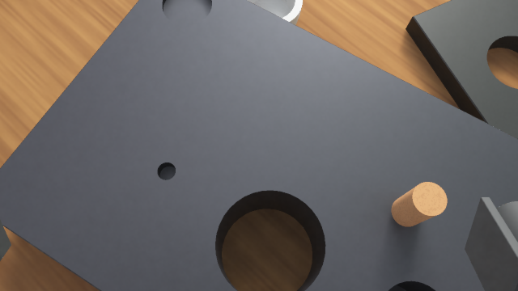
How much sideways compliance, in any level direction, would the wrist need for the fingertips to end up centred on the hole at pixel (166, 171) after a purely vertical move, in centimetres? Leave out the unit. 4.5
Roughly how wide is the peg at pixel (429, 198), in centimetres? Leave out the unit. 1.2
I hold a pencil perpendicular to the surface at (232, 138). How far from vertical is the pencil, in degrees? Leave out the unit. 0
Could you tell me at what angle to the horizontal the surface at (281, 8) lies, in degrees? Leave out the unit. 0
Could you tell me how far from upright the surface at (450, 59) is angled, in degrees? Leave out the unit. 90
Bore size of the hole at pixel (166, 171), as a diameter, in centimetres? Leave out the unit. 0.8
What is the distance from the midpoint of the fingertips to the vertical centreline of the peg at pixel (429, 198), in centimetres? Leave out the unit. 6.8
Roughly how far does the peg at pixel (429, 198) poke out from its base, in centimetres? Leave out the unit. 2.5
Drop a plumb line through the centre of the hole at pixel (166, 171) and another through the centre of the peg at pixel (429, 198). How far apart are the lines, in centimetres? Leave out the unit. 9.9
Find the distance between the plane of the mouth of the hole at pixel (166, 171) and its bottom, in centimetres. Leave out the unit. 0.6
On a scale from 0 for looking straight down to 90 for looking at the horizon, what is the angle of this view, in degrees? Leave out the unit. 19
